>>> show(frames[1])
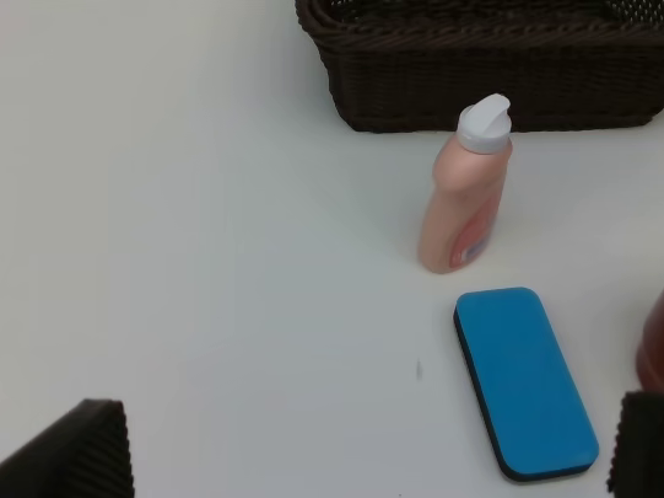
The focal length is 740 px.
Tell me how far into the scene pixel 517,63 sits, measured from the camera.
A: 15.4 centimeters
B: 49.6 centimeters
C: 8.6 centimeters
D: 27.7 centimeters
B: 49.6 centimeters
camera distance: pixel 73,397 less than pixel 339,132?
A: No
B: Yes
B: Yes
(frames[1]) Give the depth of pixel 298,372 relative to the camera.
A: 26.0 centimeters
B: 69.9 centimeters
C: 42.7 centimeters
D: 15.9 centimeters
C: 42.7 centimeters
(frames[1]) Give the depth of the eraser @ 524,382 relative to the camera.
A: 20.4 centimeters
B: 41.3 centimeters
B: 41.3 centimeters
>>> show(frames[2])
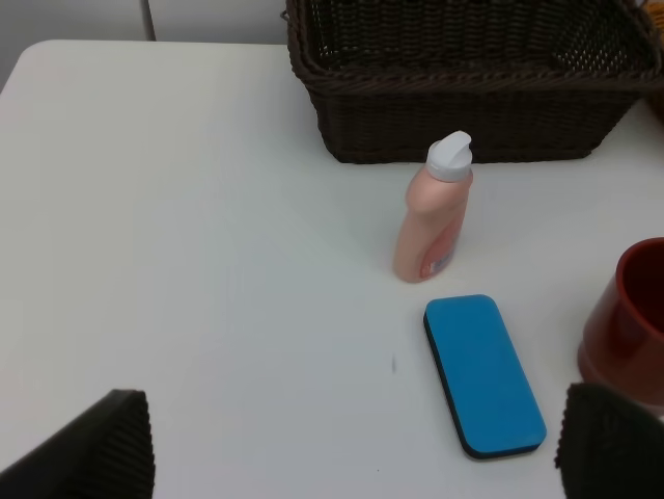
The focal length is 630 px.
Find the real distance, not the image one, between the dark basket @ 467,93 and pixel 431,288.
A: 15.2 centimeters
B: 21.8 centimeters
A: 15.2 centimeters
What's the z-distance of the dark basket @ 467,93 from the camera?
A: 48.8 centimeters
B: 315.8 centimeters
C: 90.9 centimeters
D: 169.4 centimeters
A: 48.8 centimeters
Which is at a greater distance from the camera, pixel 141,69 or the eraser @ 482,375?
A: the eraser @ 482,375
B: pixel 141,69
B: pixel 141,69
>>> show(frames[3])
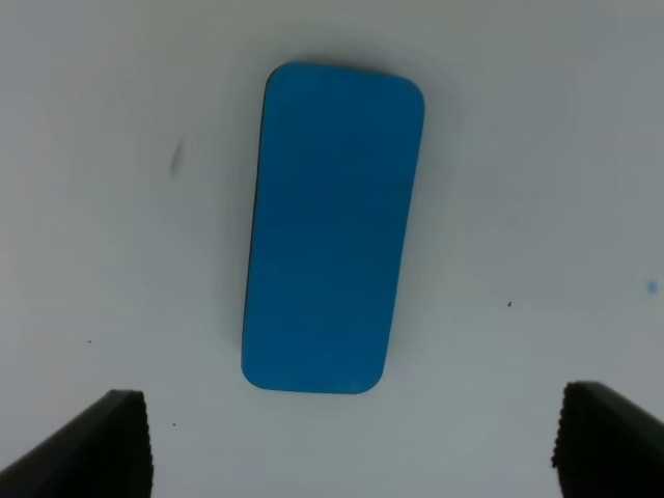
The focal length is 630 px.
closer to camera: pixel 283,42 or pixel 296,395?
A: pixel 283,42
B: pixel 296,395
A: pixel 283,42
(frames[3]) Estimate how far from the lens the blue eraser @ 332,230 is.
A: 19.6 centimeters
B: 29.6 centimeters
A: 19.6 centimeters
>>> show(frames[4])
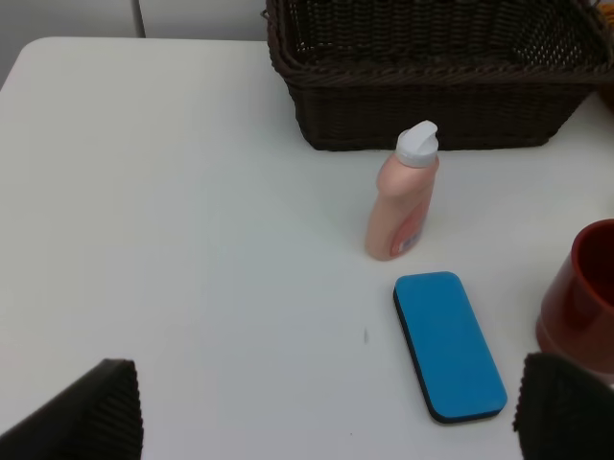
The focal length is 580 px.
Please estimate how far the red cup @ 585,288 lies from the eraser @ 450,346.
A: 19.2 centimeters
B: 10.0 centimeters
B: 10.0 centimeters
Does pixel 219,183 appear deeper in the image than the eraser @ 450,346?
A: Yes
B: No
A: Yes
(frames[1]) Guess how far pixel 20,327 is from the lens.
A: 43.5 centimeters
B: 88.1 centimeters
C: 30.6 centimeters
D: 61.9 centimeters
A: 43.5 centimeters
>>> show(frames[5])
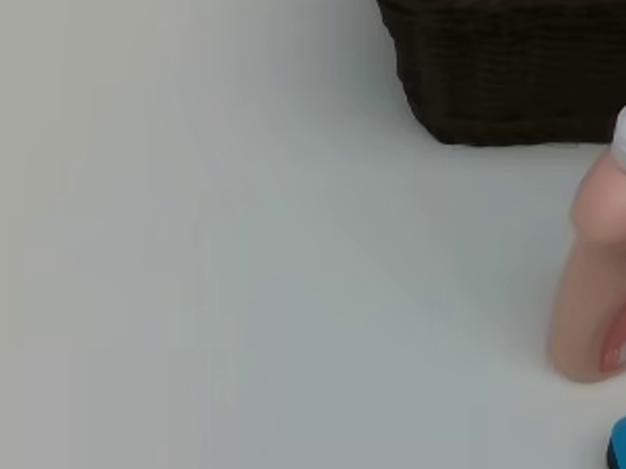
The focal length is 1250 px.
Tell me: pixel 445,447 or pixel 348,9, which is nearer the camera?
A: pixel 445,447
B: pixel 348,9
A: pixel 445,447
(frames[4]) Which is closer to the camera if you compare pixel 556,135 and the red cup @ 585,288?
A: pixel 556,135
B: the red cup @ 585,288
B: the red cup @ 585,288
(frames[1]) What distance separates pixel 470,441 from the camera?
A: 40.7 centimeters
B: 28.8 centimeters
A: 40.7 centimeters
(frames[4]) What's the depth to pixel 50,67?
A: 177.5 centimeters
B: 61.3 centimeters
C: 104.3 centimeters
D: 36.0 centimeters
B: 61.3 centimeters
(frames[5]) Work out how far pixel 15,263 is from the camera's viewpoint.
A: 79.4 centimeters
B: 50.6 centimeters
B: 50.6 centimeters
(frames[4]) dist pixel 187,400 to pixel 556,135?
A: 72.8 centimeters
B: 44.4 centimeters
B: 44.4 centimeters
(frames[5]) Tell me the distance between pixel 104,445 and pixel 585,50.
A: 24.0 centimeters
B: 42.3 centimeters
A: 24.0 centimeters
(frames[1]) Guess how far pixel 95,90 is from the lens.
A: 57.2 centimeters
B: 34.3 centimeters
A: 57.2 centimeters
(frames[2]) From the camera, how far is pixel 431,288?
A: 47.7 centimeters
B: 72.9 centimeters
A: 47.7 centimeters
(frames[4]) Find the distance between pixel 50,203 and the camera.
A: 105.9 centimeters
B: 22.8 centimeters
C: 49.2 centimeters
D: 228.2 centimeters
C: 49.2 centimeters
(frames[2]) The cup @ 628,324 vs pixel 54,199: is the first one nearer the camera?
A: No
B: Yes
B: Yes
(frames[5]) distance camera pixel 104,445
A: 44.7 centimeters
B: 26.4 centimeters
A: 44.7 centimeters
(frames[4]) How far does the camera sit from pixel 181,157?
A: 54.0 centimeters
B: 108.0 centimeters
A: 54.0 centimeters
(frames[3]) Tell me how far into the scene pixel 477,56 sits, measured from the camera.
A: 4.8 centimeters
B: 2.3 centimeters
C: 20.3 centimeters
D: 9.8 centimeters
C: 20.3 centimeters
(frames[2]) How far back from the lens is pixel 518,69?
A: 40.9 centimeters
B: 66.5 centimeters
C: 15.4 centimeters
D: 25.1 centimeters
B: 66.5 centimeters
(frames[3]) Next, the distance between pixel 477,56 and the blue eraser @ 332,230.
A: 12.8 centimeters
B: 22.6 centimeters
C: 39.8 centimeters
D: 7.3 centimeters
D: 7.3 centimeters
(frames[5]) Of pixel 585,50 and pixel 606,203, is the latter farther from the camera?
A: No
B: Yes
A: No
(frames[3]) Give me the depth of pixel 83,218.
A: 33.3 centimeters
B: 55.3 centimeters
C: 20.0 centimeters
C: 20.0 centimeters
